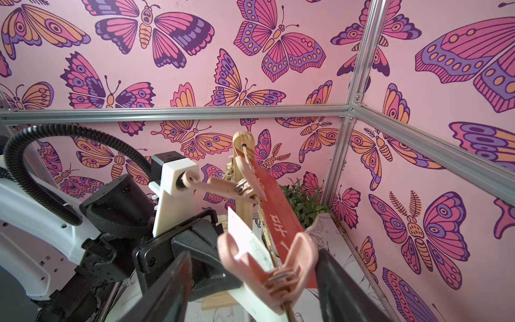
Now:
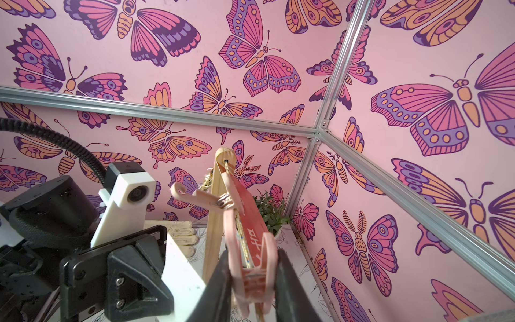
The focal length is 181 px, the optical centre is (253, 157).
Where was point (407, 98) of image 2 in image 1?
[466, 43]
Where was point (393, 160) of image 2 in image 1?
[451, 125]
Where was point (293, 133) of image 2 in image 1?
[322, 114]
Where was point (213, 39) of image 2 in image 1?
[226, 29]
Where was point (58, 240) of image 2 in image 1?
moved
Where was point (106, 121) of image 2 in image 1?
[142, 128]
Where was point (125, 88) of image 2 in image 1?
[154, 94]
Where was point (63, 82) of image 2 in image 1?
[104, 98]
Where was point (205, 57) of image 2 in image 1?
[221, 50]
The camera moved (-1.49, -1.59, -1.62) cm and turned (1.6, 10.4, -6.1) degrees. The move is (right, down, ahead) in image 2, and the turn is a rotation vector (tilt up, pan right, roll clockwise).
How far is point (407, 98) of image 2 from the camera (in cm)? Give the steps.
In image 1: (466, 43)
Lens distortion: small, but non-square pixels can throw off triangulation
Depth ≈ 39.8 cm
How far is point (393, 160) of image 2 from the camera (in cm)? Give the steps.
In image 1: (451, 125)
Lens distortion: small
Without the rotation = (451, 125) rotated by (-1.6, -10.4, 6.1) degrees = (391, 151)
Parallax in y = 151 - 160 = -9 px, too small to triangulate
Depth ≈ 41.9 cm
